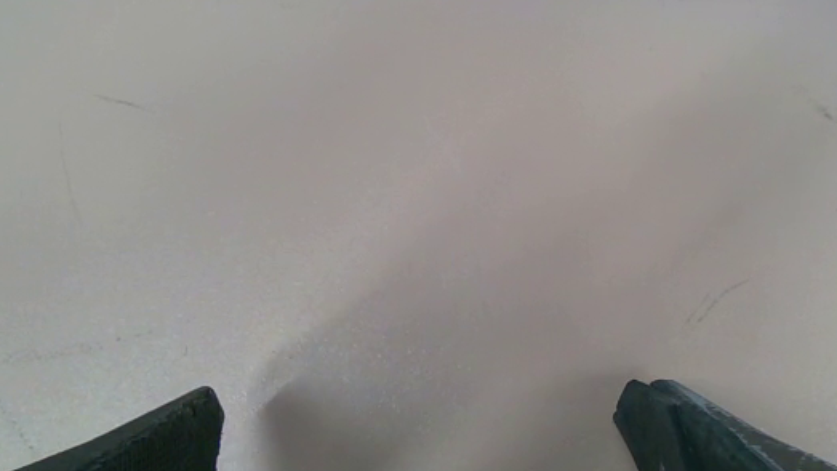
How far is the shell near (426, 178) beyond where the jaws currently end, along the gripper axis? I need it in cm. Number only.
5.2
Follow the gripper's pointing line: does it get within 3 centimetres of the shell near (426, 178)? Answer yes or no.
Yes.
